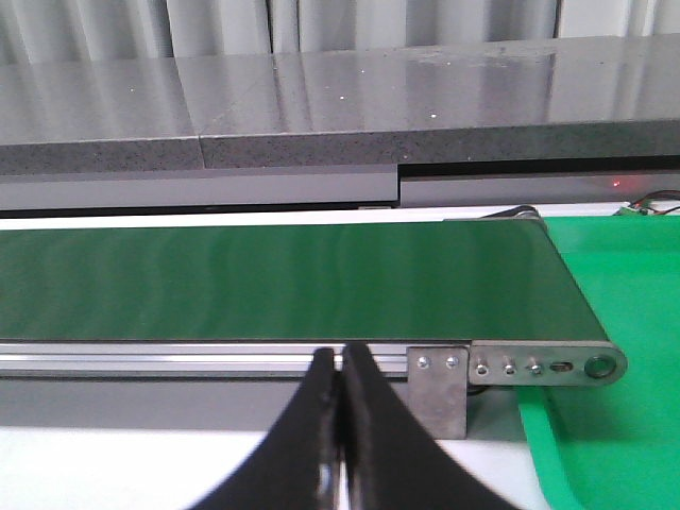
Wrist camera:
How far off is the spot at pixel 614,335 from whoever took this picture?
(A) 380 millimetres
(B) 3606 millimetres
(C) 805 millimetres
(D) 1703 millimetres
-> (A) 380 millimetres
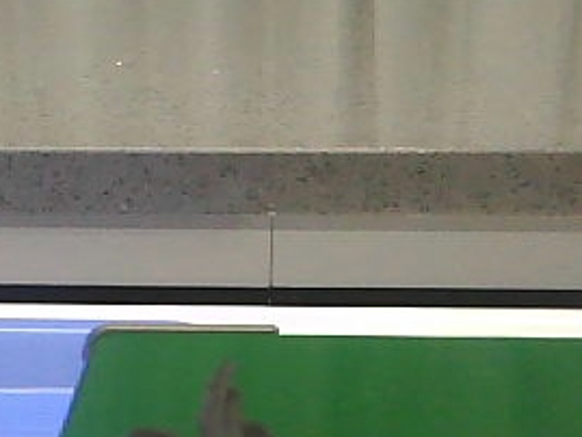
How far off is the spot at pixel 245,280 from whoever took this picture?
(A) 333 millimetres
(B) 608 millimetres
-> (B) 608 millimetres
